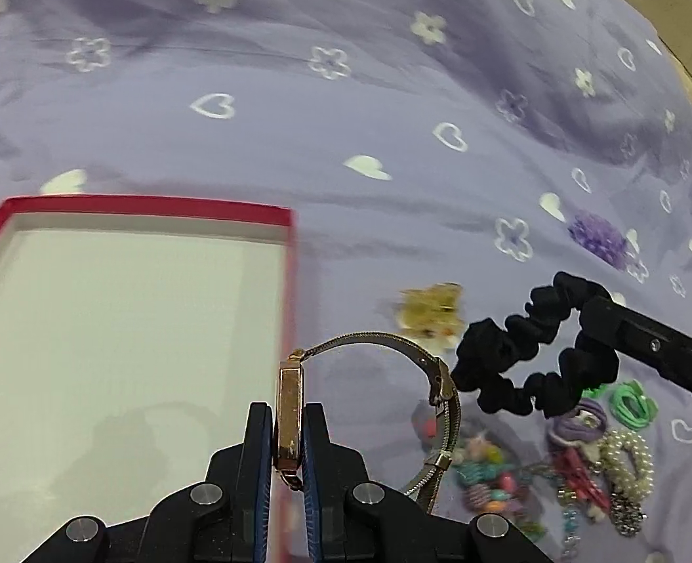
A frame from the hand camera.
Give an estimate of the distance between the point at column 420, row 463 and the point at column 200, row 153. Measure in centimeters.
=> 26.2
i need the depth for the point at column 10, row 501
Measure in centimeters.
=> 11.9
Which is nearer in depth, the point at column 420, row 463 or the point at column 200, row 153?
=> point at column 420, row 463
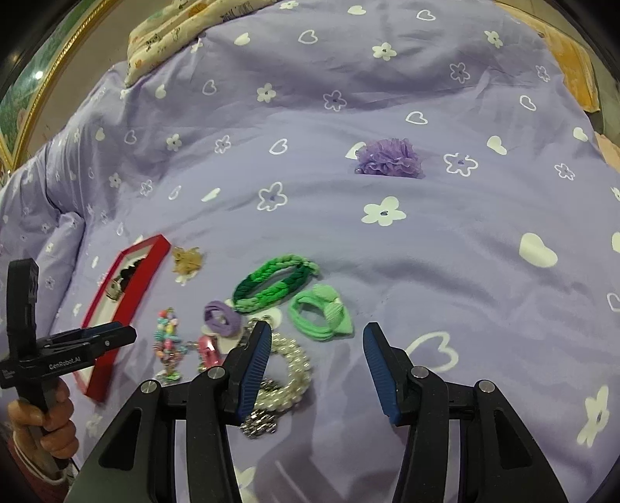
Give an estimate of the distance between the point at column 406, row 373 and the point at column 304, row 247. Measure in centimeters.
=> 16.6
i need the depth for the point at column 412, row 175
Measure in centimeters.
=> 23.1
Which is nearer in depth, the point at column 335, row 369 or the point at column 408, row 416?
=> point at column 408, row 416
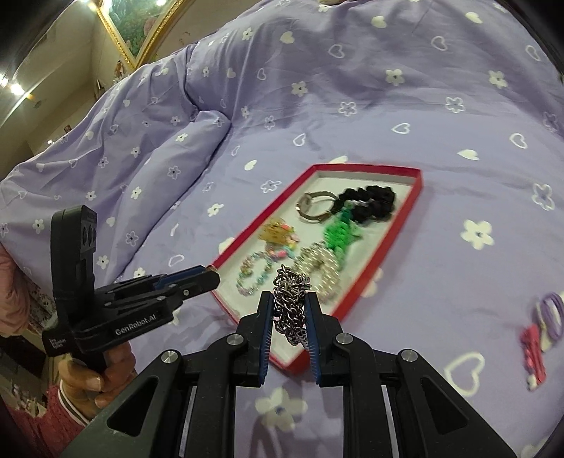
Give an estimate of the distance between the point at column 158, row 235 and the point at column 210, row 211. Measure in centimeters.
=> 19.8
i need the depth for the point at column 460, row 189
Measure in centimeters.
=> 21.0
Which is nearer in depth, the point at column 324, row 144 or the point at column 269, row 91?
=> point at column 324, row 144
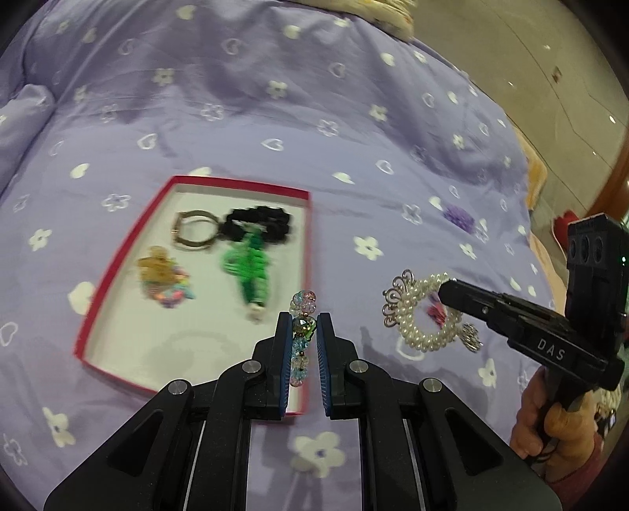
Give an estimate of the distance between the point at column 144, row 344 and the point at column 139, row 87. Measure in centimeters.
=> 47.2
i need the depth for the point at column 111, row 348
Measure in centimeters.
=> 16.7
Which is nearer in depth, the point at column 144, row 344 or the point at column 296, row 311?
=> point at column 296, row 311
